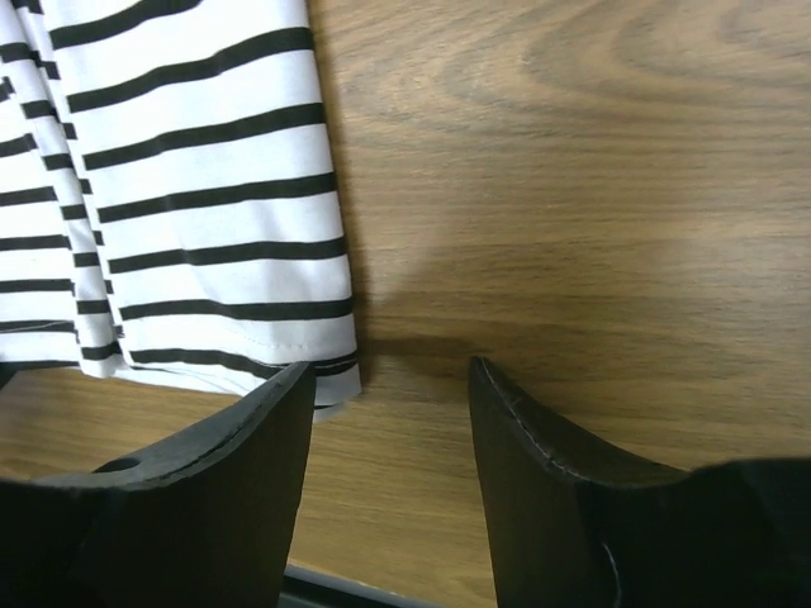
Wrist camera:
Gust hitting the cloth at pixel 172,246 on its outward-facing side: would it move left or right in the photo?
Answer: right
Which side of the image centre has room free of the cloth at pixel 172,246, left or right?
Answer: right
